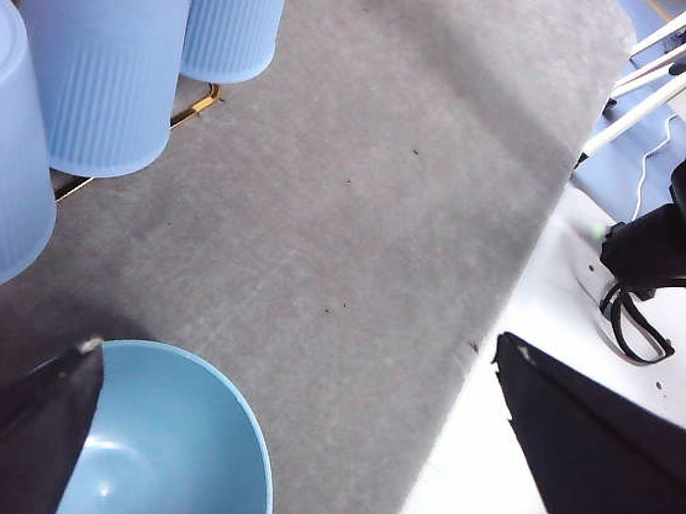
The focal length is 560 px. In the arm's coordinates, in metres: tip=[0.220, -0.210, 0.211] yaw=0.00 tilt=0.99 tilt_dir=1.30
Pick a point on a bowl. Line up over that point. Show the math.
Bowl: pixel (163, 439)
Going straight down, the gripper lands at: (160, 475)
Gap right in the picture: about -0.002 m
Gap up in the picture: about 0.014 m
Picture right, in the arm's axes = (cos(yaw), sin(yaw)) = (cos(0.00), sin(0.00)) = (1.000, 0.000)
Picture up, in the arm's axes = (-sin(yaw), cos(yaw)) = (0.000, 1.000)
Move = gap right * picture right + gap up * picture up = -0.002 * (1.000, 0.000) + 0.014 * (0.000, 1.000) = (-0.002, 0.014) m
New position = tip + move = (0.220, -0.210) + (-0.002, 0.014) = (0.218, -0.196) m
Distance to move = sqrt((-0.002)^2 + 0.014^2) = 0.014 m
Already lined up (within 0.02 m)? 0.014 < 0.02, so yes
